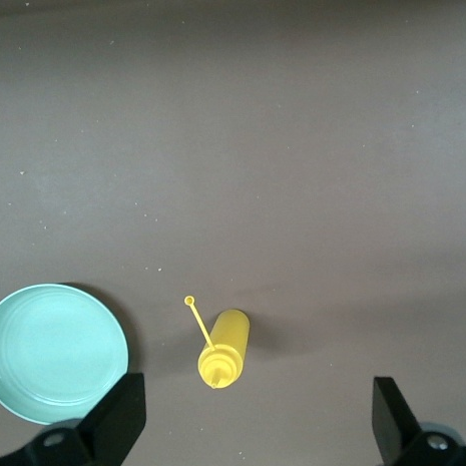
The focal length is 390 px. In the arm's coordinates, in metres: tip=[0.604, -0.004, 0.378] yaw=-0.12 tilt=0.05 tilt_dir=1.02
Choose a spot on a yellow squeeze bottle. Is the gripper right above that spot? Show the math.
Yellow squeeze bottle: pixel (221, 356)
Spot straight below the gripper: (271, 265)
Offset right in the picture ≈ -0.051 m
Offset up in the picture ≈ -0.076 m
Picture right, in the arm's axes = (cos(yaw), sin(yaw)) = (cos(-0.12), sin(-0.12)) = (0.993, -0.120)
Picture up, in the arm's axes = (-sin(yaw), cos(yaw)) = (0.120, 0.993)
Move = offset right * picture right + offset up * picture up = -0.051 * (0.993, -0.120) + (-0.076) * (0.120, 0.993) = (-0.060, -0.069) m
New position = tip + move = (0.604, -0.004) + (-0.060, -0.069) = (0.544, -0.073) m
Distance to move = sqrt((-0.060)^2 + (-0.069)^2) = 0.091 m
Lined up (within 0.02 m)? 0.091 >= 0.02, so no
